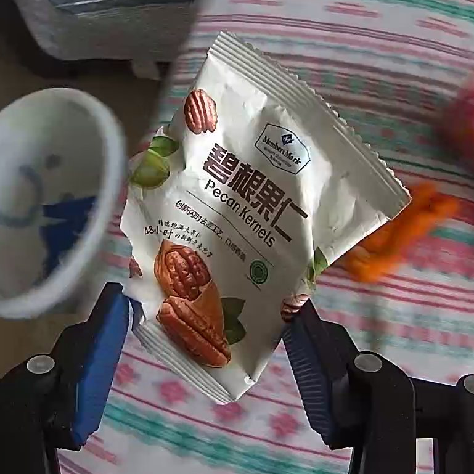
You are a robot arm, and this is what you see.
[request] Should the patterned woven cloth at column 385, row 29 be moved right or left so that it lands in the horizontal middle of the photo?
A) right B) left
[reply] B)
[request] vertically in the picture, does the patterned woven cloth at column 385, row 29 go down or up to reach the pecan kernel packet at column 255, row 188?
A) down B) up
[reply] A)
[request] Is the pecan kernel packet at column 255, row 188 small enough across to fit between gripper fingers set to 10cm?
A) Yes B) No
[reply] A)
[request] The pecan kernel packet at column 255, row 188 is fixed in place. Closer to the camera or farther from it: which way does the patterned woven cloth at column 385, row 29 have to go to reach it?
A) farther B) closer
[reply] B)
